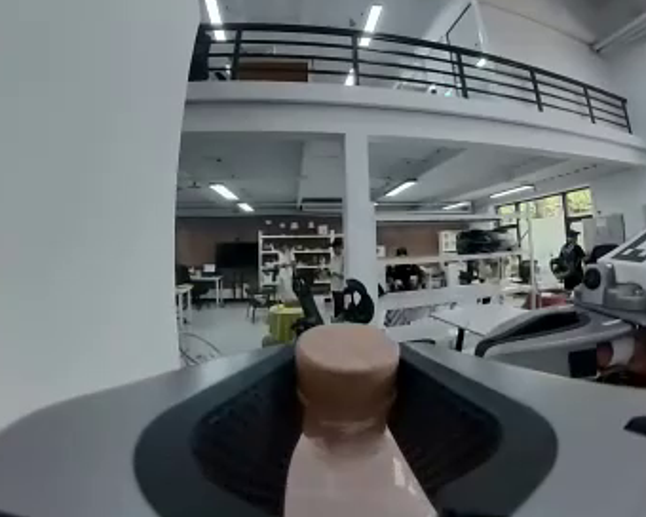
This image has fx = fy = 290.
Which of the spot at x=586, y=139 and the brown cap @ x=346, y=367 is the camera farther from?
The spot at x=586, y=139 sits farther back.
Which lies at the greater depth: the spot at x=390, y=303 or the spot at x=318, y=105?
The spot at x=390, y=303 sits farther back.
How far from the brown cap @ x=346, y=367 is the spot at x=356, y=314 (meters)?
Straight line: 1.24 m.
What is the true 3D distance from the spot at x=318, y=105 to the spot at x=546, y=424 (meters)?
About 2.38 m apart.
